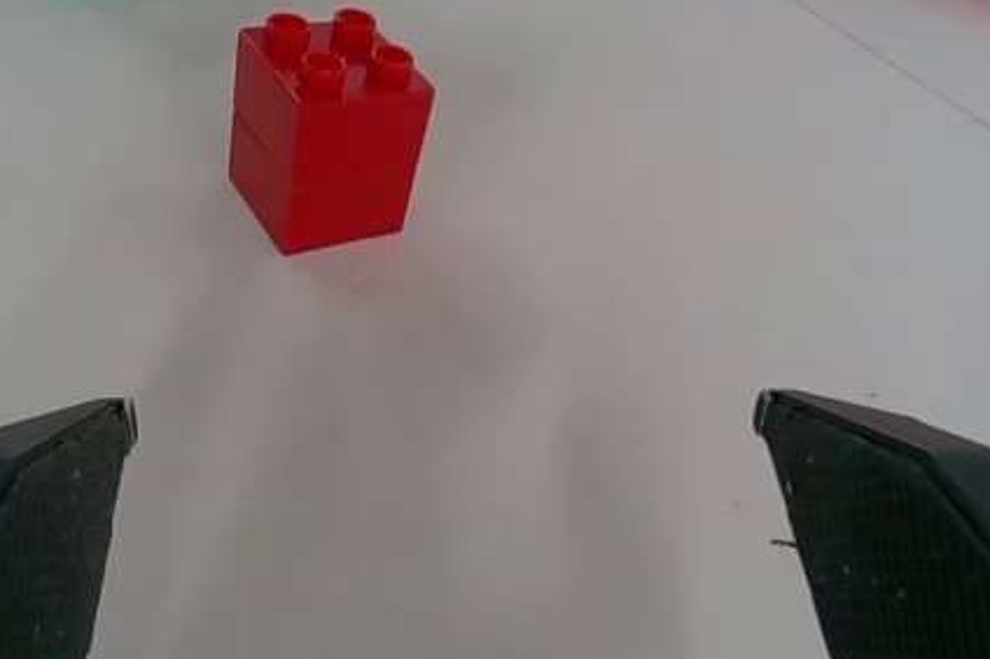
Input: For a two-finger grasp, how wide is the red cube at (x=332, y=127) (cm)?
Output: Approximately 4.4 centimetres
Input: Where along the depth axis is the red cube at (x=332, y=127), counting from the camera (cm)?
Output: Approximately 18.2 centimetres
